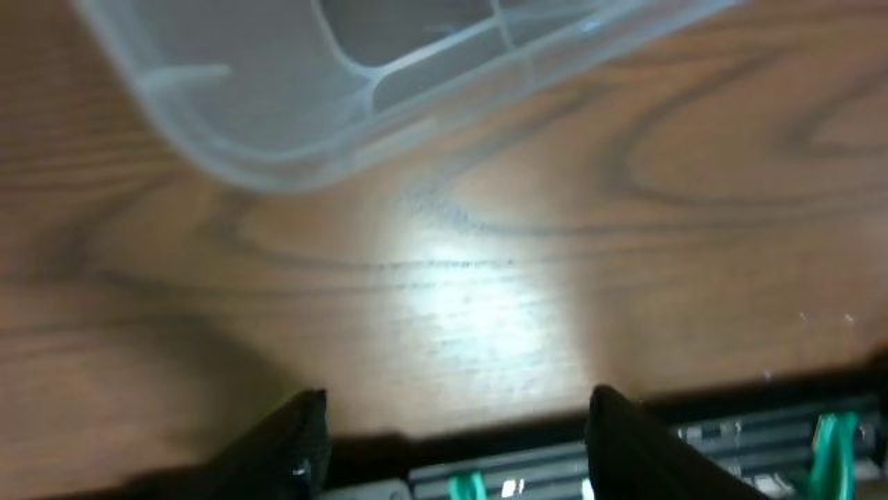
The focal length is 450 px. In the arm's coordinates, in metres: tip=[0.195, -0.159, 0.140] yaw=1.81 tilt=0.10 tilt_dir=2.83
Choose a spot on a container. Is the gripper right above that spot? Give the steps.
Container: at (292, 89)
Where the gripper would land: (431, 208)
Gap right in the picture ≈ -0.066 m
Gap up in the picture ≈ 0.058 m
Picture right, in the arm's axes = (cos(yaw), sin(yaw)) = (cos(1.81), sin(1.81)) = (-0.237, 0.972)
Picture up, in the arm's axes = (-sin(yaw), cos(yaw)) = (-0.972, -0.237)
Move = gap right × picture right + gap up × picture up = -0.066 × (-0.237, 0.972) + 0.058 × (-0.972, -0.237) = (-0.041, -0.078) m
Goal = tip + move = (0.195, -0.159) + (-0.041, -0.078) = (0.154, -0.237) m
Distance to move = √((-0.041)² + (-0.078)²) = 0.088 m
Lined up (within 0.02 m)? 0.088 ≥ 0.02, so no
